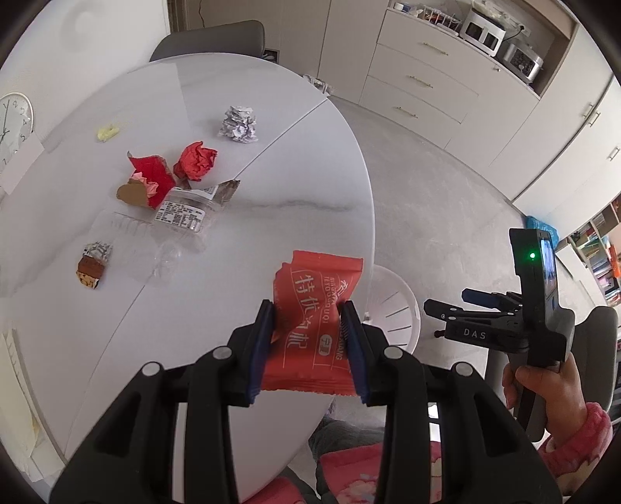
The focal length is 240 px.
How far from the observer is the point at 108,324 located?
0.208 metres

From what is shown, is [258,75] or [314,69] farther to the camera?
[314,69]

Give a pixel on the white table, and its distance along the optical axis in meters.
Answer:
(272, 233), 0.284 meters

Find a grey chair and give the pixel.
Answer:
(217,39)

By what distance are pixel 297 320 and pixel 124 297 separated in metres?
0.247

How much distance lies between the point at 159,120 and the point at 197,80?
0.191 metres

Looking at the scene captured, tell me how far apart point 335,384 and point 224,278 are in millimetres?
193

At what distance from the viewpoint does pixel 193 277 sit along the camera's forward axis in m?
0.249

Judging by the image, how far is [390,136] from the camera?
157.9 centimetres

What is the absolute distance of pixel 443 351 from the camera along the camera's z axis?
3.241 feet

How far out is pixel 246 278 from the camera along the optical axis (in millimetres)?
257

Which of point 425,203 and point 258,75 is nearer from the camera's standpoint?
point 258,75

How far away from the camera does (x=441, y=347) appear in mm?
994

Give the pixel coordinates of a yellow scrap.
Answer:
[109,132]

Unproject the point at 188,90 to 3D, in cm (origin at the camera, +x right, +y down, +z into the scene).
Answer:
(-27.6, -38.0, 41.7)

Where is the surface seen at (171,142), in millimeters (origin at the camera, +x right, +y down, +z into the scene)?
(-234, -193, 337)

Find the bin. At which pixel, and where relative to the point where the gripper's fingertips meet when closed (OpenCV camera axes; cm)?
(392, 306), offset (22.1, 10.4, 44.4)

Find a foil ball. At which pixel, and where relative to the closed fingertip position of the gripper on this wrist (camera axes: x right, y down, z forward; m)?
[239,124], offset (-0.101, -0.229, 0.186)

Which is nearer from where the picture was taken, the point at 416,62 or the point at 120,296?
the point at 120,296

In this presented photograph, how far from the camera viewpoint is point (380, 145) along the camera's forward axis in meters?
1.510

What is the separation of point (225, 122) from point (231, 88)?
19.4 cm

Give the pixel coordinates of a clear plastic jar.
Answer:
(183,215)

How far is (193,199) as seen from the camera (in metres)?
0.244
